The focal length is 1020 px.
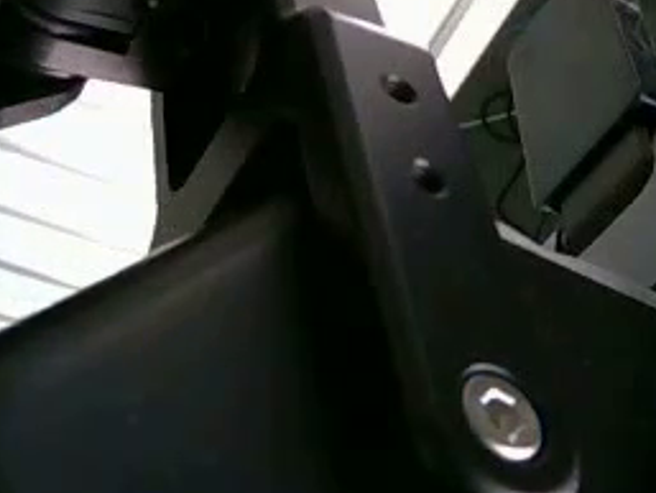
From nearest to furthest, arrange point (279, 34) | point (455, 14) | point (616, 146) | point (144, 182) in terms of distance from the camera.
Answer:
point (279, 34) < point (616, 146) < point (455, 14) < point (144, 182)

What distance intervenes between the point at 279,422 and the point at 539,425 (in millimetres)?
18

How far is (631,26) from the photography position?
0.460 feet

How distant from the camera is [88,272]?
0.503m

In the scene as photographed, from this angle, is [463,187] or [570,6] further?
[570,6]

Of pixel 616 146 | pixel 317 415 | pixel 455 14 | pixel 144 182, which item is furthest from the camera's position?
pixel 144 182

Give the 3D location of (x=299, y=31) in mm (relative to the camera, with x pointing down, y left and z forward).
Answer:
(-20, 3, 94)

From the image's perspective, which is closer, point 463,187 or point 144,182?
point 463,187

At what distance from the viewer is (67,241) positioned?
1.598ft

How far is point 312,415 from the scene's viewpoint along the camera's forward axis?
0.239 feet

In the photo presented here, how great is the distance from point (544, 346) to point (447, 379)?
0.44 inches

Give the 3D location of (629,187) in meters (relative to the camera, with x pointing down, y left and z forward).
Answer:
(-0.007, -0.038, 0.127)

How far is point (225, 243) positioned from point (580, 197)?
68 millimetres

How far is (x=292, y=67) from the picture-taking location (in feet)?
0.307

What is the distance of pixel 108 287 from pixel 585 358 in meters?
0.042

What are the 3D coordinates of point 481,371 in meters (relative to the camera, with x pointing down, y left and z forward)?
(0.009, -0.011, 0.073)

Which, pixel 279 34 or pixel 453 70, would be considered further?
pixel 453 70

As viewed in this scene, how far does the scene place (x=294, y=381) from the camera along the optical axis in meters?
0.074

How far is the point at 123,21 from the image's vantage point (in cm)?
10.7

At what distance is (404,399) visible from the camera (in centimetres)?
6.9

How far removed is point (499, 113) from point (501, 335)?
146.1cm

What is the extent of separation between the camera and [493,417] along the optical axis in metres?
0.070
